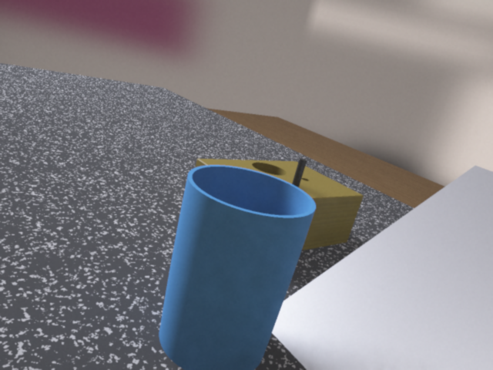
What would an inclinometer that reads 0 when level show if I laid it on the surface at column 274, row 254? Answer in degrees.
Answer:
89 degrees.
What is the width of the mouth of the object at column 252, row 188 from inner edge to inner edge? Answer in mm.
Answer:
45 millimeters.
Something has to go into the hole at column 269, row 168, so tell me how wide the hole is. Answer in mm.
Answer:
26 millimeters.
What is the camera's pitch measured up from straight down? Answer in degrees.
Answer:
72 degrees.
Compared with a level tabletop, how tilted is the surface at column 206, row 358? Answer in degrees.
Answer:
88 degrees.
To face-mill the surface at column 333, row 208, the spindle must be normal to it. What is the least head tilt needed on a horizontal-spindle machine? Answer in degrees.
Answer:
0 degrees.
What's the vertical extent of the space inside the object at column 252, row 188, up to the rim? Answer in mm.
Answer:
65 millimeters.
